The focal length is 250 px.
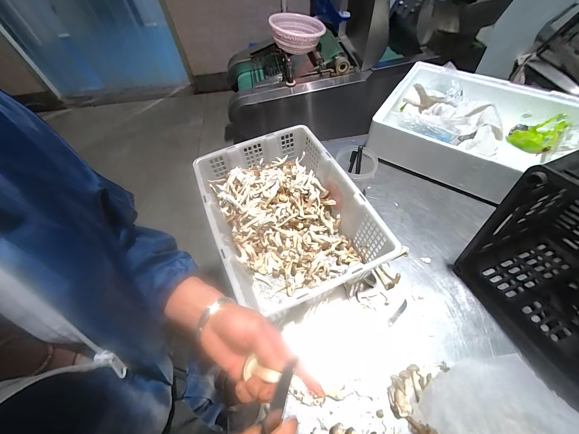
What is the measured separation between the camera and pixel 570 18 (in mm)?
1586

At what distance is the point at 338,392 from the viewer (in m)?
0.51

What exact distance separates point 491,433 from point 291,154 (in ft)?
2.58

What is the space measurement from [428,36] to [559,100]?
98.7cm

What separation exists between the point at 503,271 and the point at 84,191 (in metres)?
0.89

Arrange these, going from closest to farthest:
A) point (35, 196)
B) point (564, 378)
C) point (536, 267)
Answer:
point (35, 196) < point (564, 378) < point (536, 267)

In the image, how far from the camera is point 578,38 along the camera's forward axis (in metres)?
1.57

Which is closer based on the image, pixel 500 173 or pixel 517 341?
pixel 517 341

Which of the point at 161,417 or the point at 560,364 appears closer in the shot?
the point at 161,417

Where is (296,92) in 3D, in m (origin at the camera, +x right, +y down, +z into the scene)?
(0.035, -0.639, 1.266)

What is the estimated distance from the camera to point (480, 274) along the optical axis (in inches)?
25.63

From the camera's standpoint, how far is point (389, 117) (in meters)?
0.84

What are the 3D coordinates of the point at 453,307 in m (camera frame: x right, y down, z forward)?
(0.408, 0.226, 0.617)

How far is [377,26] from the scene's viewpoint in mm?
1743

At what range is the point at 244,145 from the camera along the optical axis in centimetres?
74.9

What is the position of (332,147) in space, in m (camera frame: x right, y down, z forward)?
(0.177, -0.287, 1.020)

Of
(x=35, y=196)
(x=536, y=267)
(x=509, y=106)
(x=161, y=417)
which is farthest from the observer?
(x=509, y=106)

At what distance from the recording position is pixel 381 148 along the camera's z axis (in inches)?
35.21

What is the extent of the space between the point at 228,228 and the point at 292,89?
91.9 cm

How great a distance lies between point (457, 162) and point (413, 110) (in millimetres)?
252

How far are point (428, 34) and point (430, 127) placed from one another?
119.6 centimetres

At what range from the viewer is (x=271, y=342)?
27.7 cm

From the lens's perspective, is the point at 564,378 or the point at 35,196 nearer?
the point at 35,196
